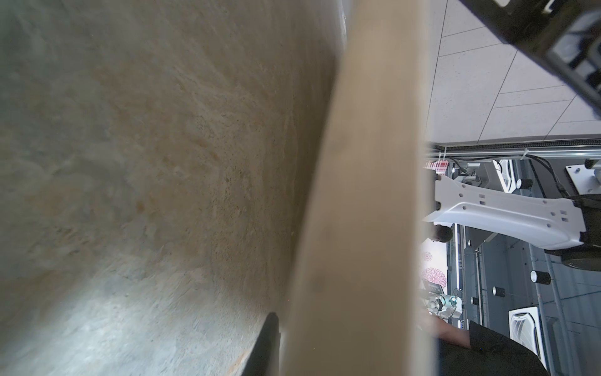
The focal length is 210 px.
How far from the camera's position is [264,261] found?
0.187 metres

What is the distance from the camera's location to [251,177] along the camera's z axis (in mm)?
164

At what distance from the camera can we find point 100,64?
0.265 feet

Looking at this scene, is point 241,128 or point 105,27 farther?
point 241,128

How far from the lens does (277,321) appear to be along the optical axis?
0.088 meters

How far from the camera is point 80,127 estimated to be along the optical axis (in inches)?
3.03

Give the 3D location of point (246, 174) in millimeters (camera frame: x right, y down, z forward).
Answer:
(-35, -16, 158)

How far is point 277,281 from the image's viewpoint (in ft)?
0.692

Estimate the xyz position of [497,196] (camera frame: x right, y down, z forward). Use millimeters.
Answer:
(314, -1, 319)

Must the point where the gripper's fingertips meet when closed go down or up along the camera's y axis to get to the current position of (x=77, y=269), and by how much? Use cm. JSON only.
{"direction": "up", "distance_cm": 2.5}

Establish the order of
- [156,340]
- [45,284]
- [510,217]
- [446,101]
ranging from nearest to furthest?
[45,284] → [156,340] → [510,217] → [446,101]

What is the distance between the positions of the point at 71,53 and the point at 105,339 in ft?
0.343

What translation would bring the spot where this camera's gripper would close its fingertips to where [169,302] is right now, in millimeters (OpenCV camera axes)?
(-65, 2, 17)

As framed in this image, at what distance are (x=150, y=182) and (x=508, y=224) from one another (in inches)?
17.39

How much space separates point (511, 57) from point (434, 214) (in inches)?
14.01

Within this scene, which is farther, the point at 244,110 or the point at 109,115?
the point at 244,110

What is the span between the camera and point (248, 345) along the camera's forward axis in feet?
0.583

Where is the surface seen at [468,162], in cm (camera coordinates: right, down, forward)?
(51.4, -9.6, 61.1)

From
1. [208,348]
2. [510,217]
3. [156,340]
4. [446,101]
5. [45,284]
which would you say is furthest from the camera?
[446,101]

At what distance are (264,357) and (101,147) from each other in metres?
0.095

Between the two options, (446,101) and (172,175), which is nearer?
(172,175)

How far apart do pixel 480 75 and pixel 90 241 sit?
2.148 feet

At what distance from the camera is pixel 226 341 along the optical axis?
15.3 centimetres

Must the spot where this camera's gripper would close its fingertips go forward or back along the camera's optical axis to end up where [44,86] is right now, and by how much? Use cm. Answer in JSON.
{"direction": "back", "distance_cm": 2.6}

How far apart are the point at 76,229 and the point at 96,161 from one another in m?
0.025

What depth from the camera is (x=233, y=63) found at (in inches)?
5.50

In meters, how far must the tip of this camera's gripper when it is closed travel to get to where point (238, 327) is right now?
0.091
